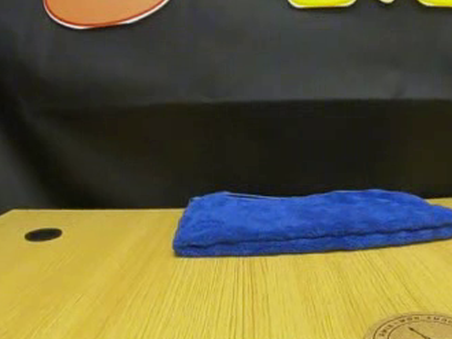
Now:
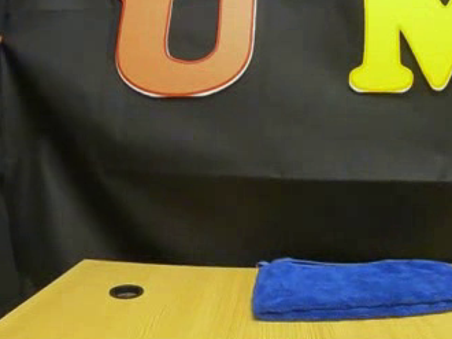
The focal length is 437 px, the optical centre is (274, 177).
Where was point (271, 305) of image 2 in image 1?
[195, 237]
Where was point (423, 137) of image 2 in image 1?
[374, 53]
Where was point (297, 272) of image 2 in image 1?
[232, 204]
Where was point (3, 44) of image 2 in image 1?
out of view
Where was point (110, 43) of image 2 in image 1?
out of view
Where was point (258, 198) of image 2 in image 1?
[190, 129]
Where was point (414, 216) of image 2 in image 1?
[368, 142]
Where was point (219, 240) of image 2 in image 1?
[154, 179]
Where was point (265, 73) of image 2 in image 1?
out of view
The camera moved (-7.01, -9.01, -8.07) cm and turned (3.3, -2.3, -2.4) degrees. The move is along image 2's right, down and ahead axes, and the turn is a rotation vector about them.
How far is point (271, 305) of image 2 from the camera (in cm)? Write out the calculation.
In image 1: (195, 237)
Lens distortion: too large to triangulate
Depth by eye ≈ 55.1 cm
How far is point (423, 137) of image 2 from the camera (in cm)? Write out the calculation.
In image 1: (374, 53)
Lens distortion: too large to triangulate
Depth by eye ≈ 70.5 cm
